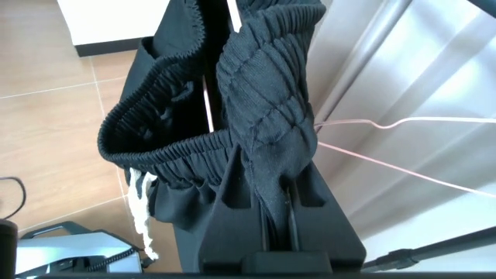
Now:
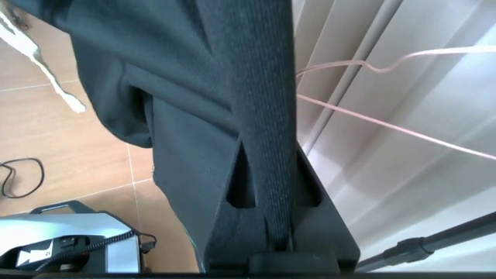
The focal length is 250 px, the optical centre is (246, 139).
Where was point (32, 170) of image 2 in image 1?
[12, 189]
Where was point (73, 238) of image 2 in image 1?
[71, 260]
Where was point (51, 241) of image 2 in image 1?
[48, 266]
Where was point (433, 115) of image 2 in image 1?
[410, 134]
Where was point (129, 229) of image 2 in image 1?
[129, 246]
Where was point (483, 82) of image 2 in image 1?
[451, 111]
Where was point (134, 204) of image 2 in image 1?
[126, 217]
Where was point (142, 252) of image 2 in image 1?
[143, 267]
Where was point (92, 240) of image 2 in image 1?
[92, 261]
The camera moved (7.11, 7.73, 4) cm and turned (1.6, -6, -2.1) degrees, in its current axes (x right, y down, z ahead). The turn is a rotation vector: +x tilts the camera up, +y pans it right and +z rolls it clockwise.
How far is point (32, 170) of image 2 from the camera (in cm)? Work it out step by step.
Same point in image 1: (12, 189)
Lens distortion: small
Without the rotation = (12, 189) rotated by (-1.6, 6, 2.1) degrees = (54, 184)
Shift in x = 54 - 32 = 22 px
Pixels from centre = 54 - 246 = -192 px
Depth = (focal length * move right - pixels from centre * move ahead) / shift = (250 * 7.11 - (-192) * 4) / 22 = (1777.5 - (-768)) / 22 = 2545.5 / 22 = 115.7 cm
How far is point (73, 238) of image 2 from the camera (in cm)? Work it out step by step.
Same point in image 1: (71, 260)
Lens distortion: small
Without the rotation = (71, 260) rotated by (-1.6, 6, 2.1) degrees = (101, 255)
Shift in x = 101 - 73 = 28 px
Pixels from centre = 101 - 246 = -145 px
Depth = (focal length * move right - pixels from centre * move ahead) / shift = (250 * 7.11 - (-145) * 4) / 28 = (1777.5 - (-580)) / 28 = 2357.5 / 28 = 84.2 cm
